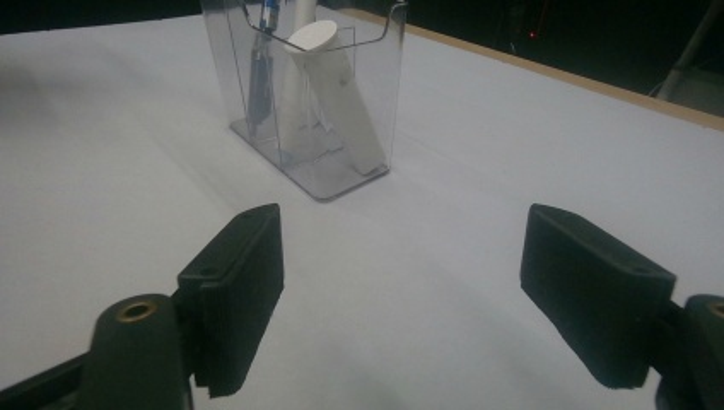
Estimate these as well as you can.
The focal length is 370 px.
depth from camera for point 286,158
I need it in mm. 226mm
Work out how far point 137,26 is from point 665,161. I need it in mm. 595mm
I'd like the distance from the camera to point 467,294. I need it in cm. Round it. 17cm
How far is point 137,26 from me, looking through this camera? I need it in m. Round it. 0.48m
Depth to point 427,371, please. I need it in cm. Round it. 14cm
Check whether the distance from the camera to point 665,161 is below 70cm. yes
